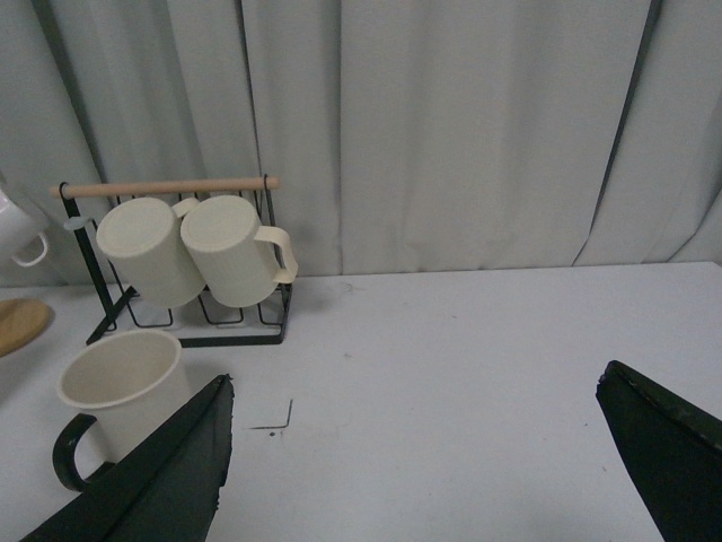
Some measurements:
| farther from camera (the round wooden coaster vs the small white mug at (139,234)) | the round wooden coaster |
| the cup at (229,245) width across | 84 mm |
| the cup at (229,245) depth estimate | 415 mm |
